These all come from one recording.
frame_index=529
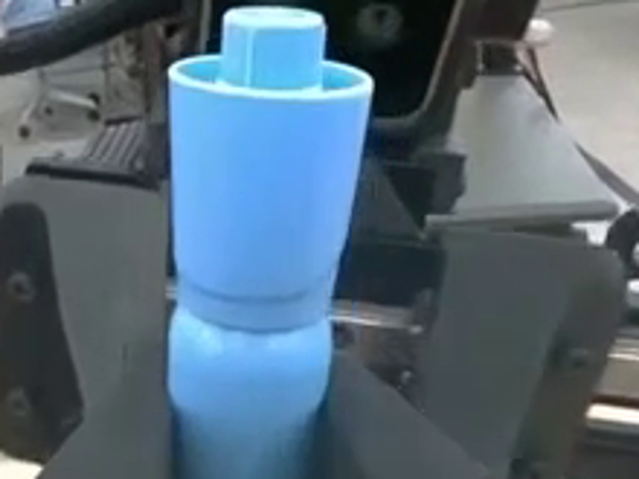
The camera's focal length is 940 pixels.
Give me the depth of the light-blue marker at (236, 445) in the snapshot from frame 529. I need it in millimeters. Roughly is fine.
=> 93
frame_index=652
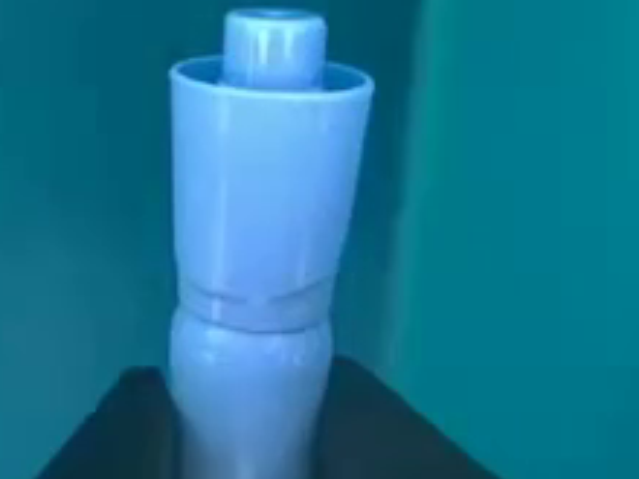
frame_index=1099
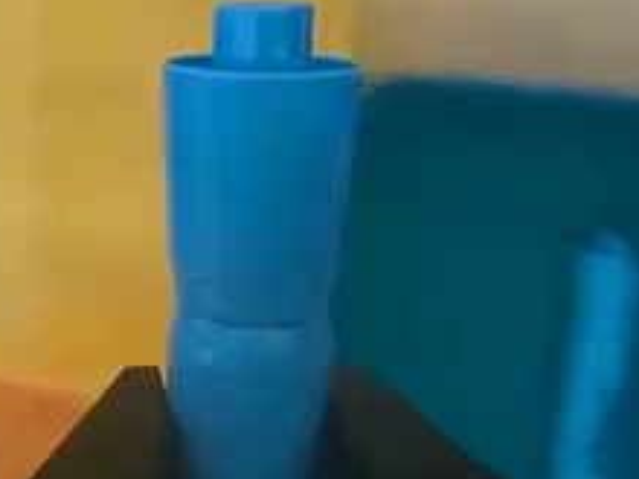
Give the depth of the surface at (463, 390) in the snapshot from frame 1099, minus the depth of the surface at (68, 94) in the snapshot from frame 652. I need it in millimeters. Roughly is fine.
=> 206
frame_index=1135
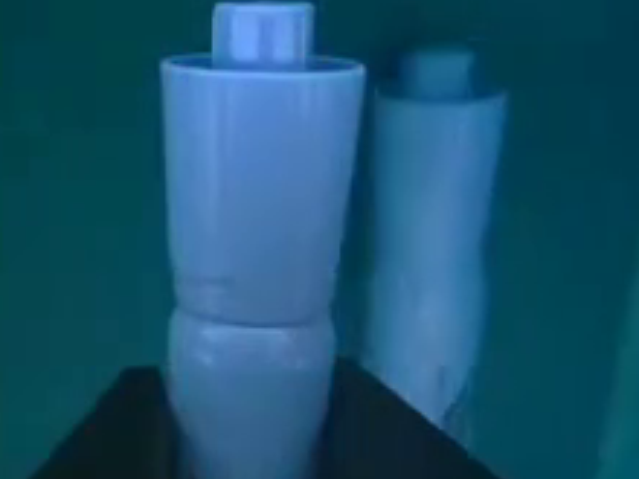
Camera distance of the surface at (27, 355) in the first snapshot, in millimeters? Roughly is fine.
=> 156
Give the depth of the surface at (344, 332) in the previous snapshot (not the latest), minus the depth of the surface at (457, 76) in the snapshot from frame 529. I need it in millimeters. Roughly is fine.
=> 157
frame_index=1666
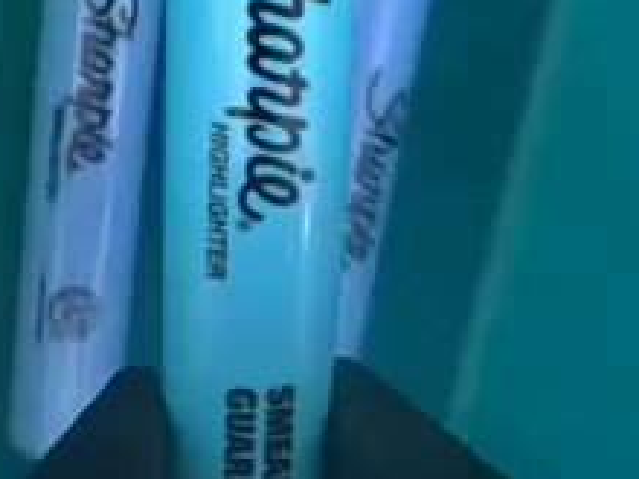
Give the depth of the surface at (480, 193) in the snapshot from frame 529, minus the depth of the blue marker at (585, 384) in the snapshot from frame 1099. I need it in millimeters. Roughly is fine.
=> 658
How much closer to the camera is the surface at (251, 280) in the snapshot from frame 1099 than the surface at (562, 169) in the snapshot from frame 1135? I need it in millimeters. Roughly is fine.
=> 62
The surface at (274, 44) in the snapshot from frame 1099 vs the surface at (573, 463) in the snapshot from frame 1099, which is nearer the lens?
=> surface at (274, 44) in the snapshot from frame 1099
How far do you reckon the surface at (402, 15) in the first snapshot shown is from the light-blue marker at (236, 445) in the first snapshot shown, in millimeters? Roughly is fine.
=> 97
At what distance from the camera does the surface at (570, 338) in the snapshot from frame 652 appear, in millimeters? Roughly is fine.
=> 143
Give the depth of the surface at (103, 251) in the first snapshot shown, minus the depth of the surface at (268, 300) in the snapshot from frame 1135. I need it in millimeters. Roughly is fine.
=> 63
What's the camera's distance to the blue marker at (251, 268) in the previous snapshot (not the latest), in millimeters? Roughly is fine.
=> 86
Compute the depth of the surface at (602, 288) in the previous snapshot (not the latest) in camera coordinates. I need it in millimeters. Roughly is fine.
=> 155
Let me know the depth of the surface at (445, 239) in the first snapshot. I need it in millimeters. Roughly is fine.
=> 166
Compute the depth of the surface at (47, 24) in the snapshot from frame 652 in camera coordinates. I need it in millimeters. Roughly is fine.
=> 116
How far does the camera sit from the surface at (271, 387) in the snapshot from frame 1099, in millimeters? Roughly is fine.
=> 88
